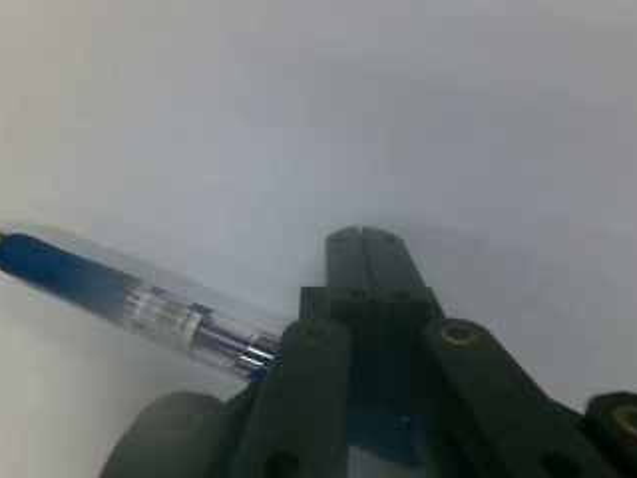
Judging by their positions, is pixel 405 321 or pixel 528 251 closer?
pixel 405 321

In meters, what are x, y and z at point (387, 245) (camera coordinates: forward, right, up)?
(0.089, 0.014, -0.001)

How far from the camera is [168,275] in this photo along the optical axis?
117 mm

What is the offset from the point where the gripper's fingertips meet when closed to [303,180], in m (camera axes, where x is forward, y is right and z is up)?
(0.009, -0.014, 0.023)

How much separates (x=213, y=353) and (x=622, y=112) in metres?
0.13

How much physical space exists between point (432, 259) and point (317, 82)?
0.06 metres

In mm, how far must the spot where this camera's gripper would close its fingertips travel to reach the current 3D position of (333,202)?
18

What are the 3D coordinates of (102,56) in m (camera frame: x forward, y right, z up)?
(0.140, -0.070, 0.059)

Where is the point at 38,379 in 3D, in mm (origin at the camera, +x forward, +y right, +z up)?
(113, -73, -37)

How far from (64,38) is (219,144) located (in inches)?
2.78

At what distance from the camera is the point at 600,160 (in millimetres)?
114

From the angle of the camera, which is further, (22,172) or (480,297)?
(22,172)

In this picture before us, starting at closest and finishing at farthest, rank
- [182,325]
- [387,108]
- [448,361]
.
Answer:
[448,361]
[182,325]
[387,108]

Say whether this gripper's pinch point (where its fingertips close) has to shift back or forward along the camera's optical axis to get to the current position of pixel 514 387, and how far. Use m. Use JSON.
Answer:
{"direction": "back", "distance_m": 0.055}

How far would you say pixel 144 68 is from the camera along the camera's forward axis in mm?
137

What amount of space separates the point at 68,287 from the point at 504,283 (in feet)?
0.36

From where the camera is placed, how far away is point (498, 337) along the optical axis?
0.10m

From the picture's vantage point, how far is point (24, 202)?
0.420 ft

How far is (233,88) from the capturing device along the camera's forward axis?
0.13 m

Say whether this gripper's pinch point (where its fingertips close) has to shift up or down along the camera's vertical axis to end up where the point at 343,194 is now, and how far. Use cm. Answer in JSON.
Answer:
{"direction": "up", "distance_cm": 1.9}

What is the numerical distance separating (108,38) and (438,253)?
0.13 metres

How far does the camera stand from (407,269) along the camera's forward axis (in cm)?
8.2

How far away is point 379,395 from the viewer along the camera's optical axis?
0.259ft

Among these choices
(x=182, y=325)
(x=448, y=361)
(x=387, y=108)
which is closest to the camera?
(x=448, y=361)

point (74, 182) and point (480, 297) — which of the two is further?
point (74, 182)

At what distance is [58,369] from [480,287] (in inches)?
4.36

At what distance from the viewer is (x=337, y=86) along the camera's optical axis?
0.422 ft
